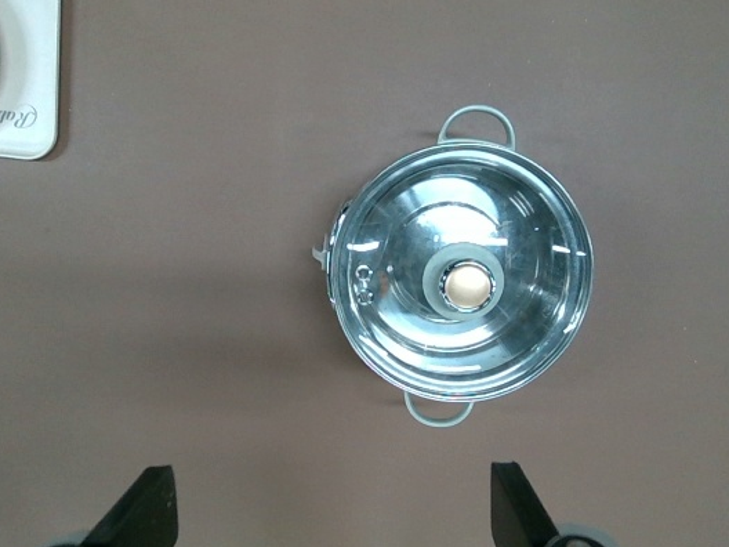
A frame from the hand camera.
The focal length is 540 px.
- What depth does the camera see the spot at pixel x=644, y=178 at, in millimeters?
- The camera is 595 mm from the spot at pixel x=644, y=178.
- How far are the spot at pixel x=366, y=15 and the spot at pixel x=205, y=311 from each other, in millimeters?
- Best guess: 385 mm.
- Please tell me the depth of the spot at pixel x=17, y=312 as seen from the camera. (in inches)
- Roughly 25.7 in from the viewpoint.
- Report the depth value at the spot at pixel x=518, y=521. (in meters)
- 0.118 m, roughly.
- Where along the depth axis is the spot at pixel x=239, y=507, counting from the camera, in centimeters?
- I'd estimate 67.4 cm.
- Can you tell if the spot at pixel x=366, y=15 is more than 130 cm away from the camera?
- No.
